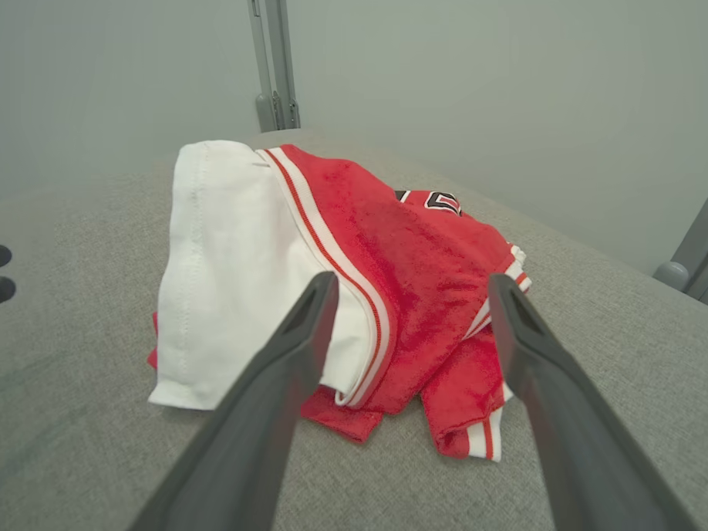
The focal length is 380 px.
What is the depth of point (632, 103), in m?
0.496
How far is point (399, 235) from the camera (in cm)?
19.9
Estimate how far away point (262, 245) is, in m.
0.193
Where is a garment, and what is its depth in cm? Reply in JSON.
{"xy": [284, 215], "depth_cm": 20.7}
